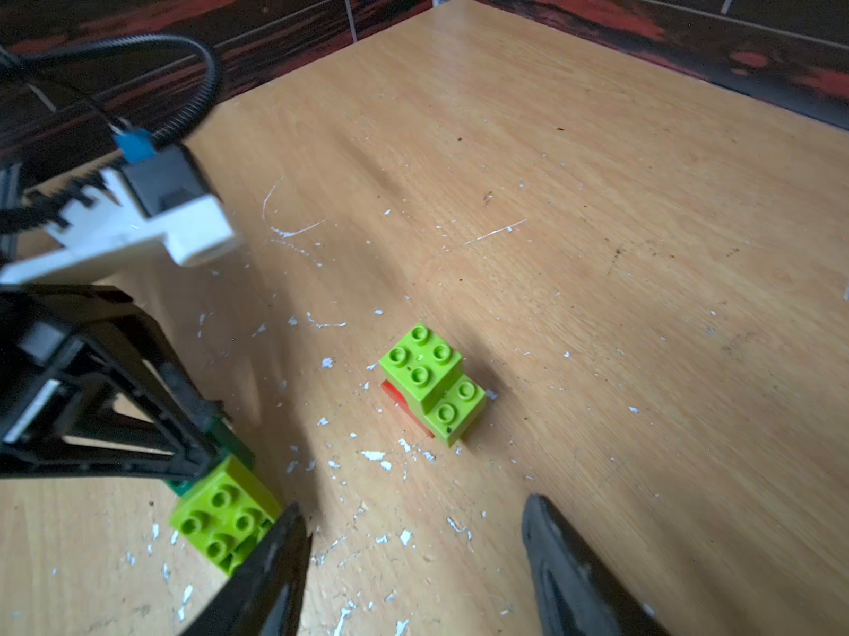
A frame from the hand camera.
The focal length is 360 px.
- the lime green studded brick at pixel x=421, y=365 lateral offset (inches; use signs: + is right): 0.2
- depth to the lime green studded brick at pixel x=421, y=365 (inches): 7.2
